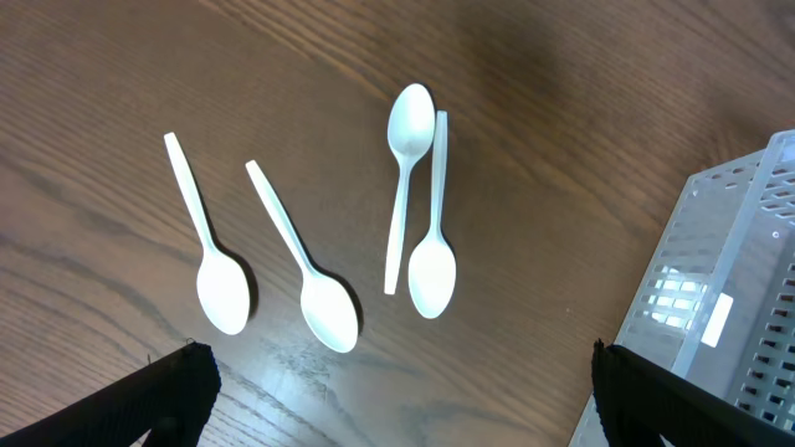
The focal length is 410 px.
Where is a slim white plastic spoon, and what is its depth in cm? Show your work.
Location: (431, 261)
Edges: (432, 149), (432, 317)
Size in pixels = 317 − 149 = 168 px
Physical size ≈ 13.5 cm
Depth = focal length × physical size / size in pixels = 410 × 13.5 / 168 = 32.9 cm
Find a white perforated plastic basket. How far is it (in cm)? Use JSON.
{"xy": [729, 200], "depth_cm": 28.7}
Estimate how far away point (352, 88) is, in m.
0.34
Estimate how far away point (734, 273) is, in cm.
34.0
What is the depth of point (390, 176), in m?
0.33
